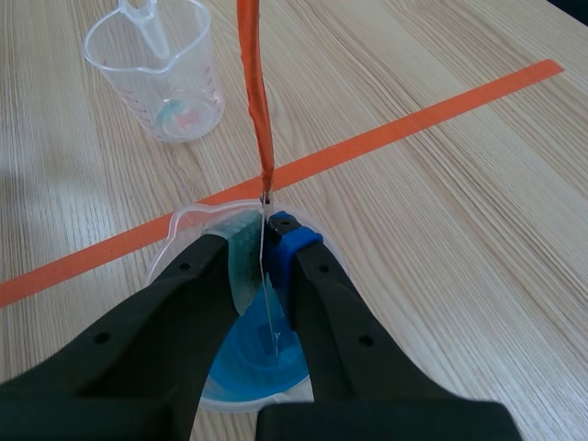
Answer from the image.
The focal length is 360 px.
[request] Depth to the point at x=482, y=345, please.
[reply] 22.0 centimetres
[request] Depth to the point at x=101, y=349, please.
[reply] 6.2 centimetres
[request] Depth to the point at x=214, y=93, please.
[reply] 29.8 centimetres
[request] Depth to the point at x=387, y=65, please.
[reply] 34.4 centimetres
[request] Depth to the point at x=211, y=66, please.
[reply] 27.6 centimetres
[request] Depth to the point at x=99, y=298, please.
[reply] 25.7 centimetres
